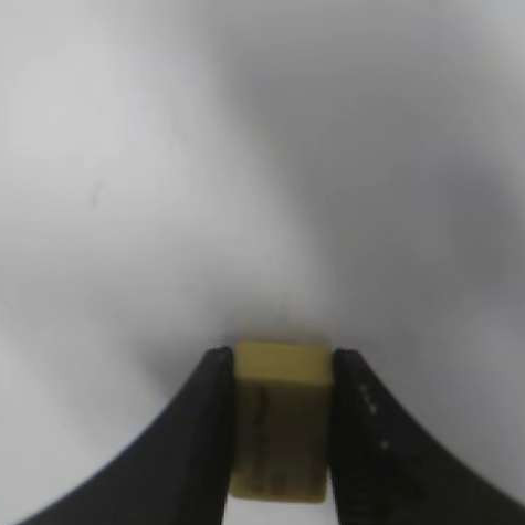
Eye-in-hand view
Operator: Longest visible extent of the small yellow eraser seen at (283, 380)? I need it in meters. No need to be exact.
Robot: 0.03
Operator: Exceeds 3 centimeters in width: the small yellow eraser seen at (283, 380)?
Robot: No
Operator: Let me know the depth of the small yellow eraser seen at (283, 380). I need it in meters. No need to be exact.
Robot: 0.11
